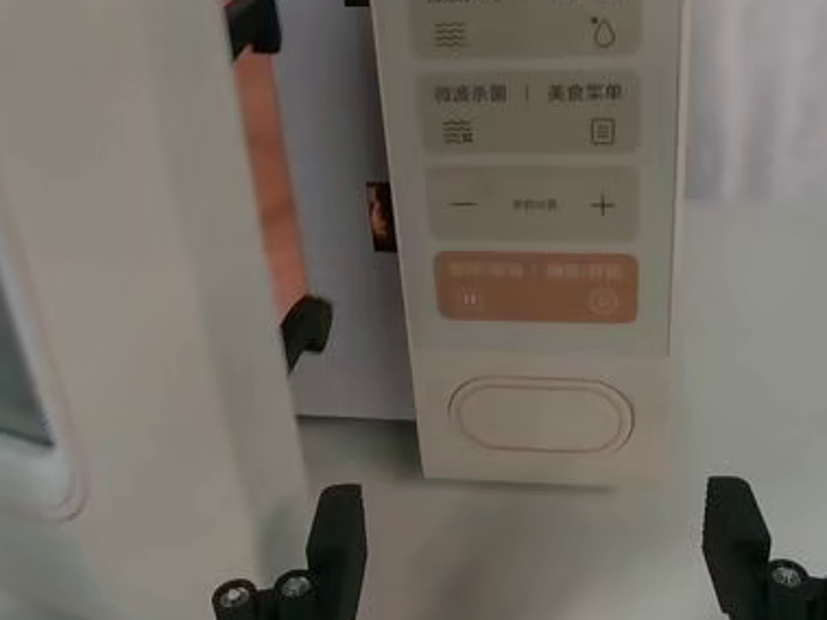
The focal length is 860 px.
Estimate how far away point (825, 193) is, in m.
0.563
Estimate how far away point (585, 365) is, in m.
0.256
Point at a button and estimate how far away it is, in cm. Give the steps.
Location: (540, 413)
Edge pixels: (448, 412), (633, 418)
Apparent span = √((633 - 448)² + (418 - 412)²) = 185 px
True span ≈ 5.8 cm
Depth = focal length × true span / apparent span = 860 × 5.8 / 185 = 27.0 cm
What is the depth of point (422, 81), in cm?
22.6
